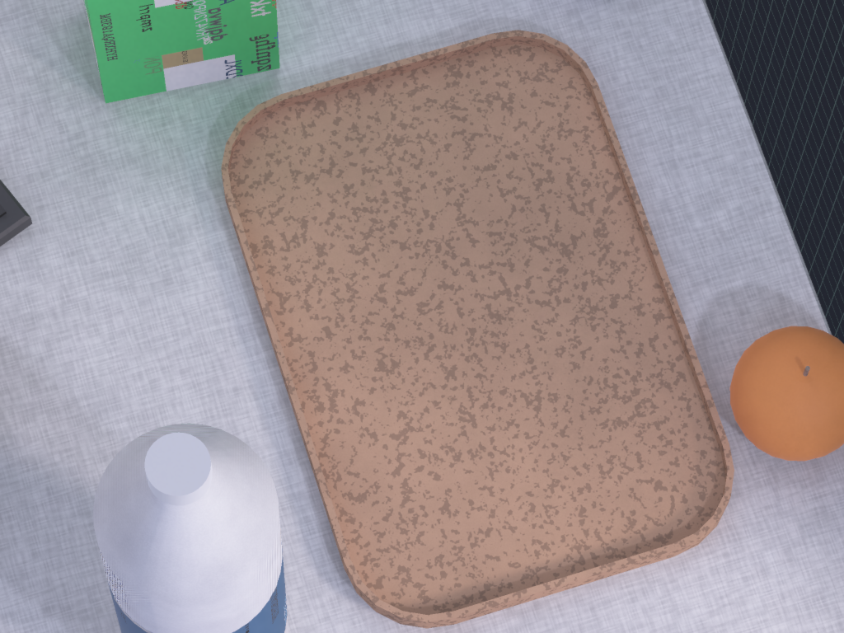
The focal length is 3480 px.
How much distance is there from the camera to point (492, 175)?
1.951 m

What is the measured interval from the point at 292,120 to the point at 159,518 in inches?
16.53

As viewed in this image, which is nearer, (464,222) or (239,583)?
(239,583)

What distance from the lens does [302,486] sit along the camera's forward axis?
6.210 feet

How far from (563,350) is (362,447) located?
124 mm

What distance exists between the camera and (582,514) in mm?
1887

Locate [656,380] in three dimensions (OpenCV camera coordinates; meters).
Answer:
(0.129, 0.035, 1.913)

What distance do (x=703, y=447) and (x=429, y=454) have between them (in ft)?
0.493

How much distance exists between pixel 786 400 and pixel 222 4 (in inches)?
14.56

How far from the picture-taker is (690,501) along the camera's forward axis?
1.891 meters

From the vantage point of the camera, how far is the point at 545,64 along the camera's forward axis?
1974 millimetres

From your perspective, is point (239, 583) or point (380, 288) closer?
point (239, 583)

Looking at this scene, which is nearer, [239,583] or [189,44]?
[239,583]

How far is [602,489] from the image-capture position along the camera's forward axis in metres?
1.892

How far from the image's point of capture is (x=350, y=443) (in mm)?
1898

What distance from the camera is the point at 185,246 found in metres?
1.938

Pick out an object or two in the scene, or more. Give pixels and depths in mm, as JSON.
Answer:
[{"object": "tray", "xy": [475, 329], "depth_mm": 1921}]

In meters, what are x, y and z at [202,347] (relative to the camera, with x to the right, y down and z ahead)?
(-0.121, 0.017, 1.918)
